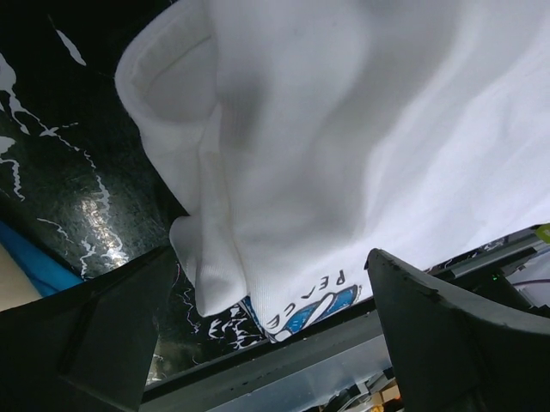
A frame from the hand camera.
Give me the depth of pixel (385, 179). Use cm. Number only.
12.5

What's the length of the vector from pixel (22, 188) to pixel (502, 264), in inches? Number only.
21.9

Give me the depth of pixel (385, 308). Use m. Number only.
0.126

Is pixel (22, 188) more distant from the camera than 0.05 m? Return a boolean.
True

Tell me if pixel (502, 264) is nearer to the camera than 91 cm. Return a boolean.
True

